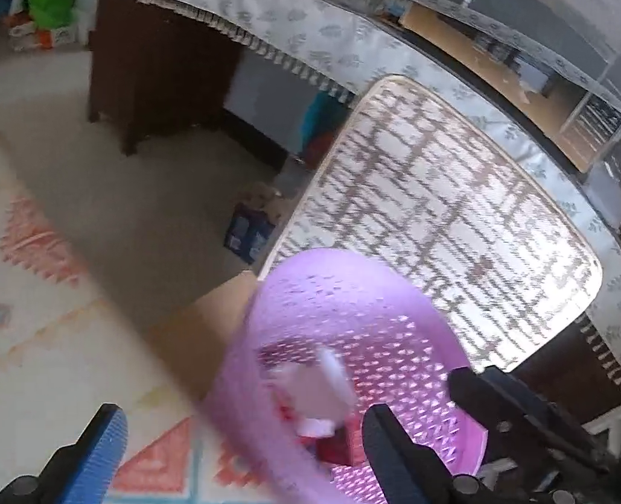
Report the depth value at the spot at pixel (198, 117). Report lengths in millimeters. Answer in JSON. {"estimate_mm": 1649}
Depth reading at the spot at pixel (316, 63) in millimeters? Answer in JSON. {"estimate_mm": 795}
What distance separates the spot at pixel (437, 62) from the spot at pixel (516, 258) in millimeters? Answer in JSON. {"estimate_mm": 473}
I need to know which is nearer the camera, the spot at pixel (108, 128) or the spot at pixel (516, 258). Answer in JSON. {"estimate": "spot at pixel (516, 258)"}
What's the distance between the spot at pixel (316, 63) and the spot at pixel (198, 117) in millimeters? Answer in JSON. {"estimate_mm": 1033}
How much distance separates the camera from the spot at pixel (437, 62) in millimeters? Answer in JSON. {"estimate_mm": 679}
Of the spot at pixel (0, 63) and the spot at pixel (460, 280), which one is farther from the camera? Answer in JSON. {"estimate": "spot at pixel (0, 63)"}
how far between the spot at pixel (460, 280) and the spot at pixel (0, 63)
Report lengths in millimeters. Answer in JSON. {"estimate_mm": 2822}
